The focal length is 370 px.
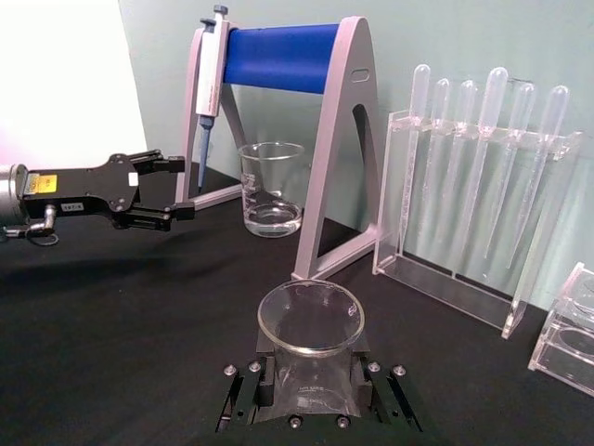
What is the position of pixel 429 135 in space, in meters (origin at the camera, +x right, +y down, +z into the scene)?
(0.148, -0.097, 0.401)

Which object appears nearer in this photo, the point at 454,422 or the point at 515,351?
the point at 454,422

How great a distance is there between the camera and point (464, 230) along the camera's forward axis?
40.6cm

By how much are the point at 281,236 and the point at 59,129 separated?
0.721 metres

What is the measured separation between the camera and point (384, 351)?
0.324 meters

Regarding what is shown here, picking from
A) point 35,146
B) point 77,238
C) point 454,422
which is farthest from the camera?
point 35,146

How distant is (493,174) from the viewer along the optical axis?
14.36 inches

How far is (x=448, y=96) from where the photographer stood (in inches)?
12.99

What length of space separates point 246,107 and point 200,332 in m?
0.421

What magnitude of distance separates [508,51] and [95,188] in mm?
402

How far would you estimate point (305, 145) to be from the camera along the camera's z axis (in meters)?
0.562

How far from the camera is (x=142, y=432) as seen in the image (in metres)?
0.257

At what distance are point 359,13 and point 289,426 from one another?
0.453 metres

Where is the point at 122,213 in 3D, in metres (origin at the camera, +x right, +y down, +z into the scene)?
(-0.159, -0.009, 0.335)

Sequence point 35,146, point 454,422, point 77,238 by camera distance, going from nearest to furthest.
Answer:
point 454,422
point 77,238
point 35,146

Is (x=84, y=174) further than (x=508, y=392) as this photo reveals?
Yes

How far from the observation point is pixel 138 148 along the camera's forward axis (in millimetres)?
1033

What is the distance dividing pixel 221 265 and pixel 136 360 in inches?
6.28

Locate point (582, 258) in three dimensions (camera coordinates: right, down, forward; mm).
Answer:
(267, 33, 336)

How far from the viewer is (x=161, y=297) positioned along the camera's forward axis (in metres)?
0.394

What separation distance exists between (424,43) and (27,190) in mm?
413

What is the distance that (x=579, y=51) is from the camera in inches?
11.56

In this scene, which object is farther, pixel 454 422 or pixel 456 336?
pixel 456 336
